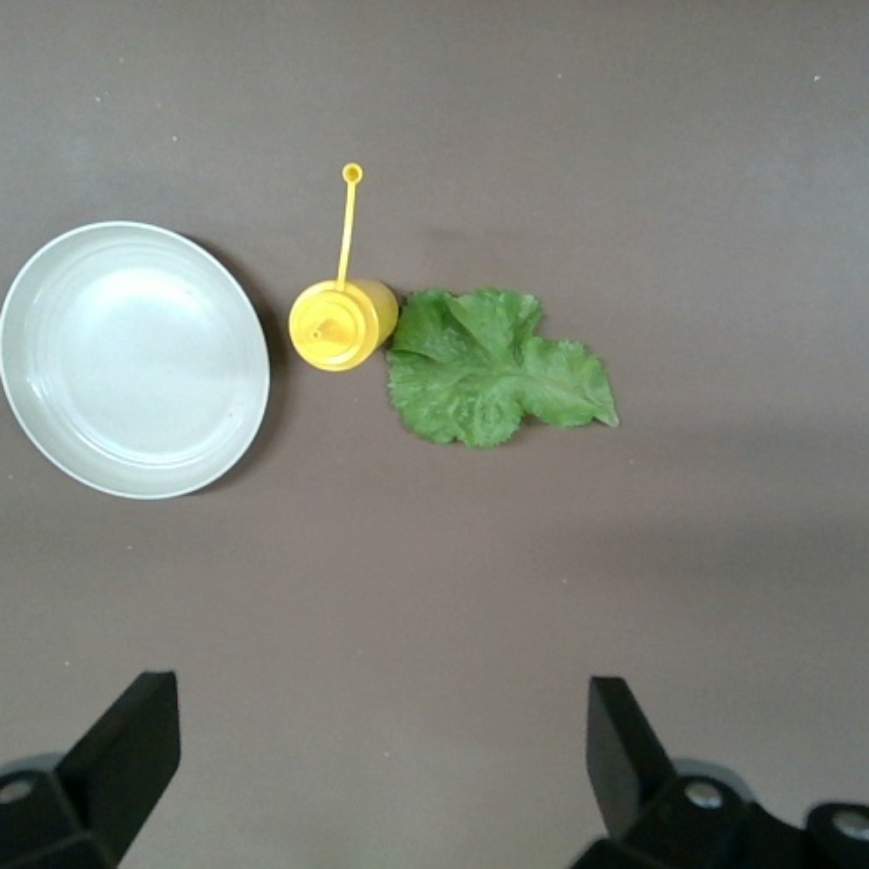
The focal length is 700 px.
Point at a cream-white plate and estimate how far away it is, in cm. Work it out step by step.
Position in the image: (131, 343)
Endpoints: (133, 223), (133, 496)
Span in the image = 496 - 223 = 273 px
True span ≈ 19.7 cm
Distance from the camera = focal length × true span / span in the image = 700 × 19.7 / 273 = 50.5 cm
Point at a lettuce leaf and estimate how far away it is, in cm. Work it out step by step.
Position in the image: (473, 370)
Endpoints: (390, 368), (603, 368)
Span in the image = 603 - 390 = 213 px
True span ≈ 15.2 cm
Distance from the camera = focal length × true span / span in the image = 700 × 15.2 / 213 = 50.0 cm
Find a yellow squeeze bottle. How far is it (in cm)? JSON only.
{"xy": [341, 317], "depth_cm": 35.5}
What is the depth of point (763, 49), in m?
0.451
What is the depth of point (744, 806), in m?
0.103
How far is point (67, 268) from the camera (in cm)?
49.4
